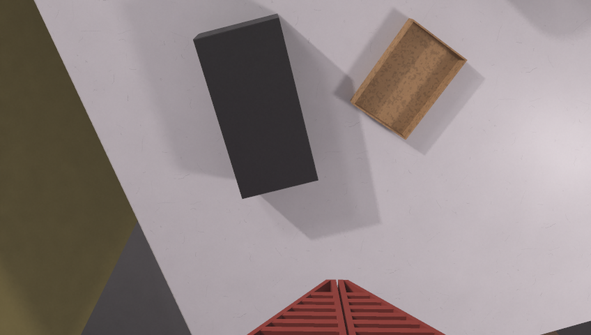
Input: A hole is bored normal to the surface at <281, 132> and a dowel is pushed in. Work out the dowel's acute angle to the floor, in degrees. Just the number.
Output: 90
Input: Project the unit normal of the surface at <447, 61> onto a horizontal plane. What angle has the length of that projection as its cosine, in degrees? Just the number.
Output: 90
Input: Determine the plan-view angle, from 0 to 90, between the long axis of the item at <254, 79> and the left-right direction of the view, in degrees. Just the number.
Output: 76
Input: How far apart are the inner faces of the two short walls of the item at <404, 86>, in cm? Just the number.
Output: 9.7
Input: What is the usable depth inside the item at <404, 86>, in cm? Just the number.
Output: 1.4
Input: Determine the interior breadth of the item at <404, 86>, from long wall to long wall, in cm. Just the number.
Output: 6.7
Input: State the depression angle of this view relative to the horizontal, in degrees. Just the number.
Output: 69
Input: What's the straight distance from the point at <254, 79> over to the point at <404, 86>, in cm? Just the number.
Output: 16.2
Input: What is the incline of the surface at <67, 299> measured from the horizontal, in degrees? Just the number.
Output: 90
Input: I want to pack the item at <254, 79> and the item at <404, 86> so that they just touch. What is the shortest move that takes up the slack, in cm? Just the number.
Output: 5.2
